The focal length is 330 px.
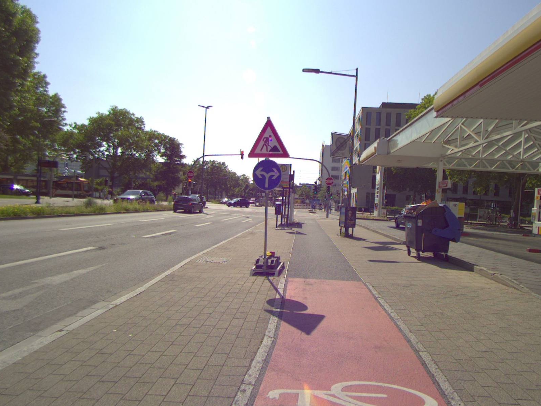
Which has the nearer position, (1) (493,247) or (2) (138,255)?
(2) (138,255)

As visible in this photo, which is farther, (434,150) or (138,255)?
(434,150)

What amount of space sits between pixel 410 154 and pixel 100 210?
21130 millimetres

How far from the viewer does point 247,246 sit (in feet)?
32.2

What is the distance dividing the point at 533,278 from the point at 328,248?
16.0 feet

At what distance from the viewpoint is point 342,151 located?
49.4 feet

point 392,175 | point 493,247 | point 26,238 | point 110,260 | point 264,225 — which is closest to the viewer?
point 110,260

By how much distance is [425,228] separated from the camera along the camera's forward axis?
29.2 feet

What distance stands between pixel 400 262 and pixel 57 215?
15.2 meters

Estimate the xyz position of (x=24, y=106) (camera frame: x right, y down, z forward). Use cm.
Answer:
(-3057, -1151, 4256)

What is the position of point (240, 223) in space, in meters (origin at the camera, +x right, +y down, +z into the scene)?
(-1.76, 1.18, 19.95)

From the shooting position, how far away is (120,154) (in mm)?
70109

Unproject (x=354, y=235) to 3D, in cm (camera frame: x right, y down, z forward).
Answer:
(354, 133, 1390)

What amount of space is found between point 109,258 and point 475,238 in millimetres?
15313

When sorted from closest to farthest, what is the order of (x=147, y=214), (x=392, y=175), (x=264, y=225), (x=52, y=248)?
(x=52, y=248) < (x=264, y=225) < (x=147, y=214) < (x=392, y=175)

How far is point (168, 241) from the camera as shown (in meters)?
10.7

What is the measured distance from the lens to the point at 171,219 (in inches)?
744

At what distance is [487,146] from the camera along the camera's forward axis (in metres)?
26.7

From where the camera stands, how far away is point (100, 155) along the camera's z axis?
70060 mm

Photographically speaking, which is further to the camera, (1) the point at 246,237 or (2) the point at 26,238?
(1) the point at 246,237

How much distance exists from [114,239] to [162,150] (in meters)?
69.9

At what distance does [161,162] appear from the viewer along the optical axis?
76.0 meters

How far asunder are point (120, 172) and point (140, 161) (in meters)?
6.74
